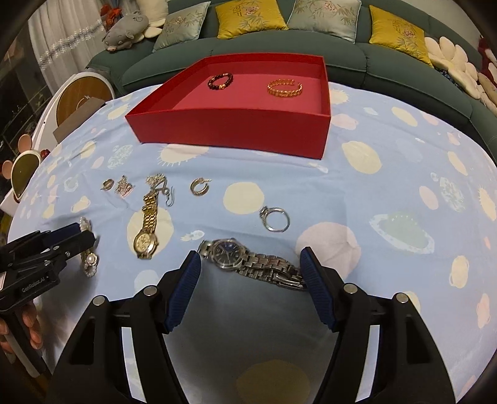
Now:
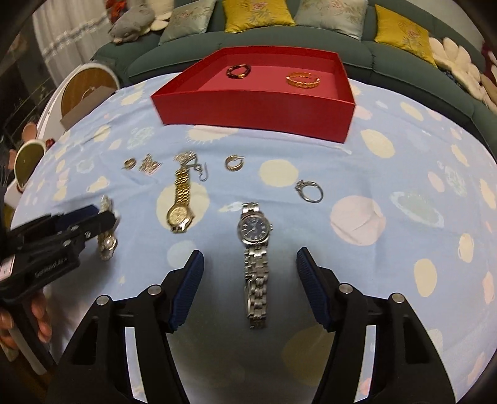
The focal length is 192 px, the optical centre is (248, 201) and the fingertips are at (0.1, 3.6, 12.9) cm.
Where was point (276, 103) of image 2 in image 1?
[248, 119]
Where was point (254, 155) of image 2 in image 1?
[220, 177]
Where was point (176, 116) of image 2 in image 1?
[151, 135]
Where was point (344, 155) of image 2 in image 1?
[319, 175]
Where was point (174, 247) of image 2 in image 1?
[140, 273]
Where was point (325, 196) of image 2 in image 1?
[291, 224]
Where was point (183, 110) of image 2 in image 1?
[157, 129]
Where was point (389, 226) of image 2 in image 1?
[364, 257]
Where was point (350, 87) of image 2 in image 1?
[329, 97]
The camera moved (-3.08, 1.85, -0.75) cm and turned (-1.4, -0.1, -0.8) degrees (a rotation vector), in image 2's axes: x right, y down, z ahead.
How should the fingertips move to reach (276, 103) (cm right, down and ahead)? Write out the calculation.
Same point in image 1: (248, 119)
Lens distortion: too large to triangulate
Depth by eye ≈ 16.6 cm
Right of the camera ≈ 2.7 cm
Down from the camera ≈ -9.5 cm
Offset = (right, down, depth) - fingertips = (2.7, -9.5, 16.6) - (0.1, 3.6, 12.9) = (2.6, -13.1, 3.7) cm
Between the fingers? no
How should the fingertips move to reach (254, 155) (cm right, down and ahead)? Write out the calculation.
Same point in image 1: (220, 177)
Lens distortion: small
With the camera's turn undone = (220, 177) rotated by (1.4, 0.1, 0.8) degrees = (221, 172)
Disparity in x = 221 - 254 = -33 px
Pixels from centre = 221 - 248 = -27 px
Depth = (focal length · move right - pixels from centre · move ahead) / disparity = (192 · (-3.08) - (-27) · (-0.75)) / (-33) = (-591.36 - 20.25) / (-33) = -611.61 / (-33) = 18.5 cm
Right of the camera ≈ 0.5 cm
Down from the camera ≈ -4.6 cm
Offset = (right, down, depth) - fingertips = (0.5, -4.6, 18.5) - (0.1, 3.6, 12.9) = (0.4, -8.2, 5.6) cm
Between the fingers? no
